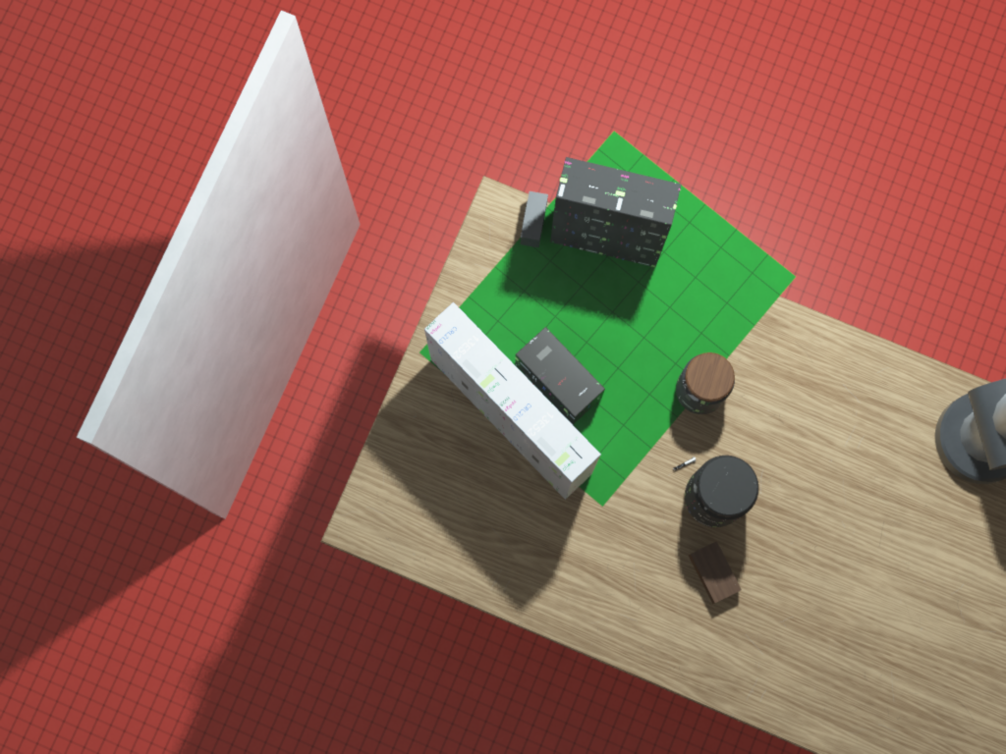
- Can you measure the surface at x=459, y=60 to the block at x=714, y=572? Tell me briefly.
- I'd say 1.30 m.
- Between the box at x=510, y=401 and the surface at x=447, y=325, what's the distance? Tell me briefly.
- Estimated: 0.13 m.
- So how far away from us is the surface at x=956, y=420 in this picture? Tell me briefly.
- 2.25 m, roughly.
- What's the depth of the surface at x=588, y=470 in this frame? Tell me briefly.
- 2.15 m, roughly.
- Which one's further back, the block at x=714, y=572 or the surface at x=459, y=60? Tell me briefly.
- That's the surface at x=459, y=60.
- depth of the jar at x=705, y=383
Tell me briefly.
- The jar at x=705, y=383 sits about 2.19 m away.
